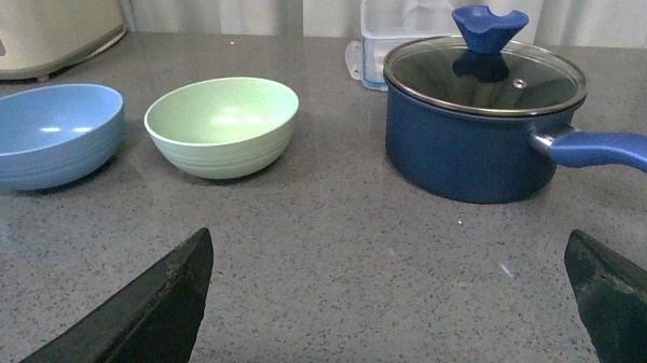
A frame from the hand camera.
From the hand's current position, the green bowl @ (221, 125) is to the left.
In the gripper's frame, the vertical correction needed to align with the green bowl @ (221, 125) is 12.8 centimeters down.
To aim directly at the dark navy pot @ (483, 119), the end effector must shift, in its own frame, down.
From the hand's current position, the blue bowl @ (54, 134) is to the left.
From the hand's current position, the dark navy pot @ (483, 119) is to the right.
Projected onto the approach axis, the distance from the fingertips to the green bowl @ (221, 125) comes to 30.2 centimeters.
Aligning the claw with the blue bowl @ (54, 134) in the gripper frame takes 29.7 centimeters left and 13.3 centimeters down.
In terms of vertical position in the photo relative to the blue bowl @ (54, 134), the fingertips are further down.
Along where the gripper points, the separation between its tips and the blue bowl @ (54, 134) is 29.3 centimeters.
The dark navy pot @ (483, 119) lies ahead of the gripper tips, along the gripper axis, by 19.1 centimeters.
